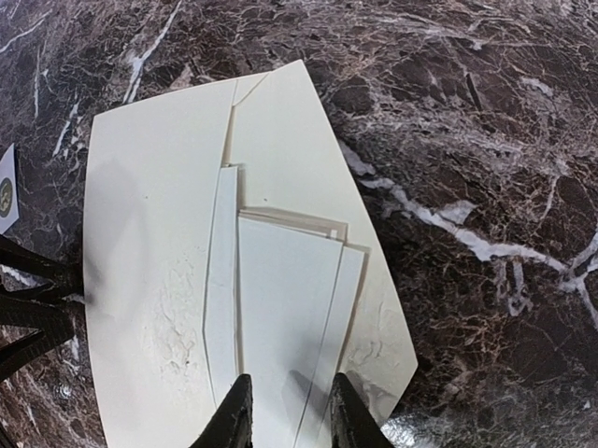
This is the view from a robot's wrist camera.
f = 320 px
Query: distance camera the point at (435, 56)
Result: ~11.0 cm
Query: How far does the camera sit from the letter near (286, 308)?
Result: ~11.7 cm
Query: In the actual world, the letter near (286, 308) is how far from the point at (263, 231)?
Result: ~3.0 cm
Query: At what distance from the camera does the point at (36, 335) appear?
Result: ~11.5 cm
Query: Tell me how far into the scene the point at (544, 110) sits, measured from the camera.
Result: ~9.6 cm
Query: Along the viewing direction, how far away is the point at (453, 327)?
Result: ~10.3 cm
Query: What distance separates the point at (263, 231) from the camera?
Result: ~12.2 cm
